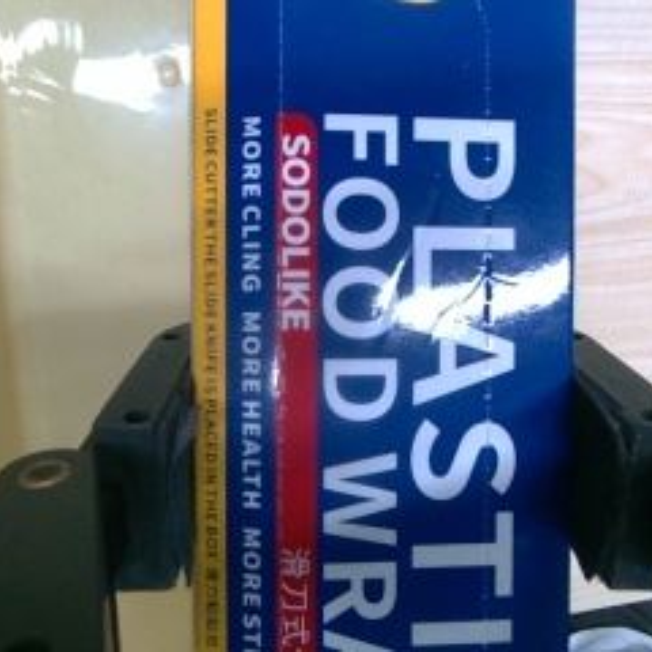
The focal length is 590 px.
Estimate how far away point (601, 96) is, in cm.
25.9
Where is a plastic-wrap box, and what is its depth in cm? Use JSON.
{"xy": [384, 169], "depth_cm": 8.0}
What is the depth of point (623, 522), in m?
0.075
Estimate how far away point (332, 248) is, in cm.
8.0
